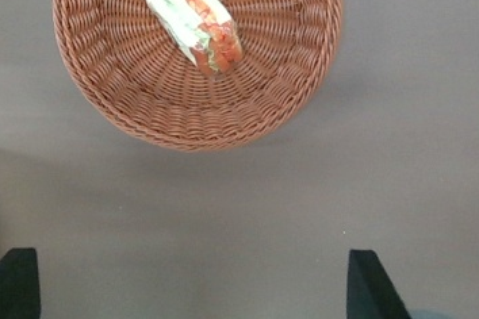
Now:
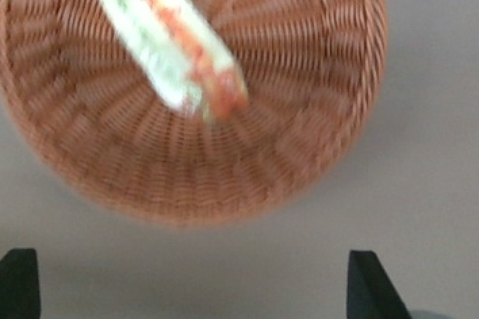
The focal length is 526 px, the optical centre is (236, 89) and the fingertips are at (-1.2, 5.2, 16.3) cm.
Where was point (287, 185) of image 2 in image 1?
[271, 118]
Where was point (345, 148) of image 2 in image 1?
[313, 88]
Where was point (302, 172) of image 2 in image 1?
[282, 108]
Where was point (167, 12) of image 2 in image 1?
out of view
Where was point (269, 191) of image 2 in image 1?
[258, 123]
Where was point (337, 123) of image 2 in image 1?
[307, 71]
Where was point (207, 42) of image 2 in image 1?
[213, 5]
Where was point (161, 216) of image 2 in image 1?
[177, 146]
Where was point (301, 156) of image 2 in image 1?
[281, 97]
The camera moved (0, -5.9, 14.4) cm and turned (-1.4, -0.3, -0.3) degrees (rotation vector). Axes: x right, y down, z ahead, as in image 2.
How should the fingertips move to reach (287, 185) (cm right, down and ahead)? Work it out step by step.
Same point in image 1: (271, 118)
Lens distortion: small
With the camera's turn undone = (271, 118) rotated by (1.4, 0.3, 0.3) degrees = (274, 105)
Shift in y = 105 - 185 = -80 px
Pixels from centre = 105 - 89 = 16 px
Depth = (focal length * move down - pixels from centre * move ahead) / shift = (526 * (-5.9) - 16 * 14.4) / (-80) = (-3103.4 - 230.4) / (-80) = -3333.8 / (-80) = 41.7 cm
Right of the camera = (x - centre x) * depth / focal length = (287 - 236) * 41.7 / 526 = 4.0 cm
Down from the camera = (y - centre y) * depth / focal length = (185 - 89) * 41.7 / 526 = 7.6 cm
Offset = (right, down, depth) - fingertips = (4.0, 7.6, 41.7) - (-1.2, 5.2, 16.3) = (5.2, 2.4, 25.4) cm
Between the fingers? no
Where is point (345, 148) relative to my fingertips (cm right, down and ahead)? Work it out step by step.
Same point in image 1: (313, 88)
Lens distortion: small
With the camera's turn undone = (313, 88) rotated by (1.4, 0.3, 0.3) degrees = (316, 76)
Shift in y = 76 - 148 = -72 px
Pixels from centre = 76 - 89 = -13 px
Depth = (focal length * move down - pixels from centre * move ahead) / shift = (526 * (-5.9) - (-13) * 14.4) / (-72) = (-3103.4 - (-187.2)) / (-72) = -2916.2 / (-72) = 40.5 cm
Right of the camera = (x - centre x) * depth / focal length = (345 - 236) * 40.5 / 526 = 8.4 cm
Down from the camera = (y - centre y) * depth / focal length = (148 - 89) * 40.5 / 526 = 4.5 cm
Offset = (right, down, depth) - fingertips = (8.4, 4.5, 40.5) - (-1.2, 5.2, 16.3) = (9.6, -0.7, 24.2) cm
Between the fingers? no
